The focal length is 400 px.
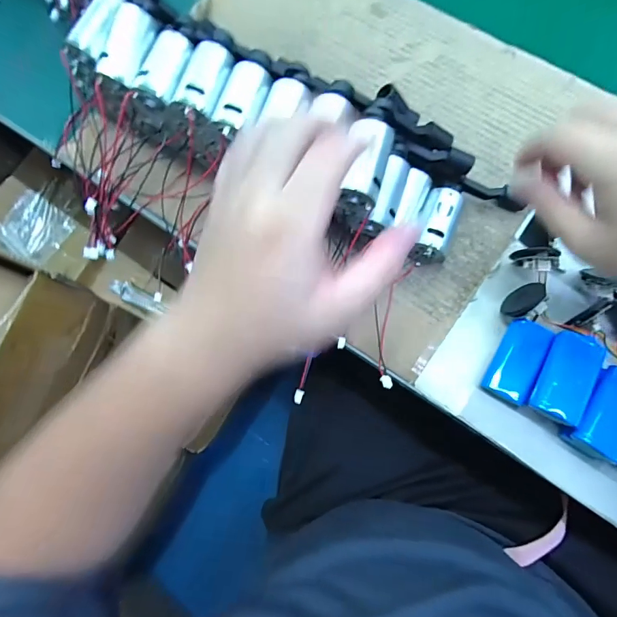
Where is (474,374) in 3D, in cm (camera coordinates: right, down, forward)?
(14.2, 5.6, 33.9)

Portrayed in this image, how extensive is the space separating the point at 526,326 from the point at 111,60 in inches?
15.81

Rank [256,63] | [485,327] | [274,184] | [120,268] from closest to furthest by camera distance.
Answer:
[274,184]
[256,63]
[485,327]
[120,268]

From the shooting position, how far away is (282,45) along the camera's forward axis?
0.43 meters

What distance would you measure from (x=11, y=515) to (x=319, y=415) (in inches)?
11.30

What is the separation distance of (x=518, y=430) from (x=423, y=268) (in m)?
0.16

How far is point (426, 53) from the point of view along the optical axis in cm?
41.7

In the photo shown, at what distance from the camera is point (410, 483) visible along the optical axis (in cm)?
45.3

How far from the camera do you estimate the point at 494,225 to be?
373mm

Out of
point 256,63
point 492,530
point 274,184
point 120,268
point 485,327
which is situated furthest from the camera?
point 120,268

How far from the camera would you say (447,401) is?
34.0cm

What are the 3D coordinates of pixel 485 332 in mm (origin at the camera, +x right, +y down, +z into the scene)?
(154, 21, 346)

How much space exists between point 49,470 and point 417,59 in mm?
478

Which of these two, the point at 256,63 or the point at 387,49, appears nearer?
the point at 256,63

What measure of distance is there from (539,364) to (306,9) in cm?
43.4

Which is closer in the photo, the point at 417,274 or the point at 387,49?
the point at 417,274

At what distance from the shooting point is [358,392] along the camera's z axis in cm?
46.1

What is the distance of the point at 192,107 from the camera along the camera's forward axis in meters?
0.31

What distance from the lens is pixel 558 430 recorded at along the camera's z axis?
1.081 ft

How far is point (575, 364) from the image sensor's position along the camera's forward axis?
0.31 m

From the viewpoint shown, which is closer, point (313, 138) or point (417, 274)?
point (313, 138)

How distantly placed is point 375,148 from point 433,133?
68 mm

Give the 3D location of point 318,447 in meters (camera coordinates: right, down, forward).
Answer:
(0.011, 0.155, 0.441)
